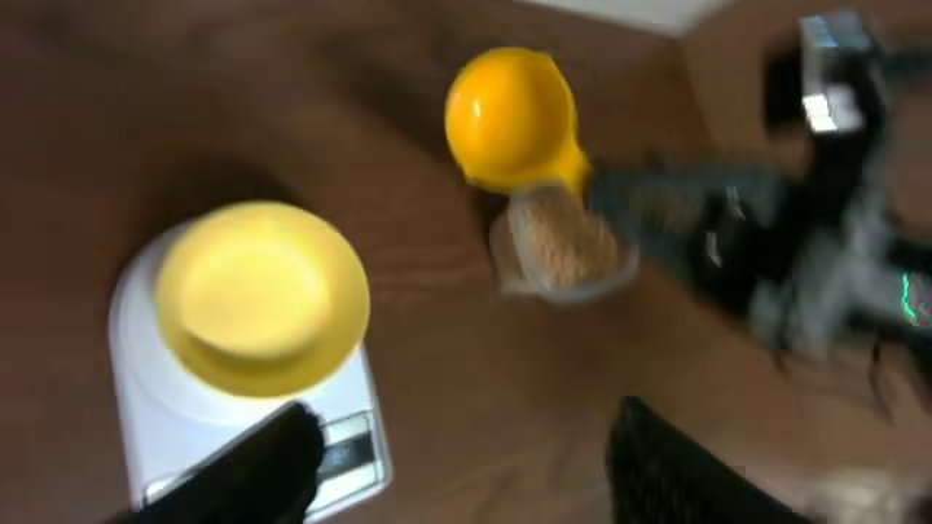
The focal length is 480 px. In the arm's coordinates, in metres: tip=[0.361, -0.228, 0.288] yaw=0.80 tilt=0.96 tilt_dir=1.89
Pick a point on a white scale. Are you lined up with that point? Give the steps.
White scale: pixel (160, 435)
Spot straight below the gripper: (232, 434)
Error right in the image ≈ -0.043 m
Error up in the image ≈ -0.001 m
Image right, in the arm's axes = (cos(yaw), sin(yaw)) = (cos(0.80), sin(0.80)) = (0.697, 0.717)
Image up, in the arm's axes = (-sin(yaw), cos(yaw)) = (-0.717, 0.697)
Move = error right × image right + error up × image up = -0.043 × (0.697, 0.717) + (-0.001) × (-0.717, 0.697) = (-0.029, -0.032) m
Target = tip + move = (0.361, -0.228) + (-0.029, -0.032) = (0.332, -0.260) m
Length of the move = √((-0.029)² + (-0.032)²) = 0.043 m
Lined up (within 0.02 m)? 0.043 ≥ 0.02, so no
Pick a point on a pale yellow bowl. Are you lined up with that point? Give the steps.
Pale yellow bowl: pixel (262, 291)
Spot straight below the gripper: (232, 434)
Error right in the image ≈ -0.004 m
Error up in the image ≈ 0.088 m
Image right, in the arm's axes = (cos(yaw), sin(yaw)) = (cos(0.80), sin(0.80)) = (0.697, 0.717)
Image up, in the arm's axes = (-sin(yaw), cos(yaw)) = (-0.717, 0.697)
Move = error right × image right + error up × image up = -0.004 × (0.697, 0.717) + 0.088 × (-0.717, 0.697) = (-0.066, 0.058) m
Target = tip + move = (0.361, -0.228) + (-0.066, 0.058) = (0.295, -0.170) m
Length of the move = √((-0.066)² + 0.058²) = 0.088 m
Lined up (within 0.02 m)? 0.088 ≥ 0.02, so no
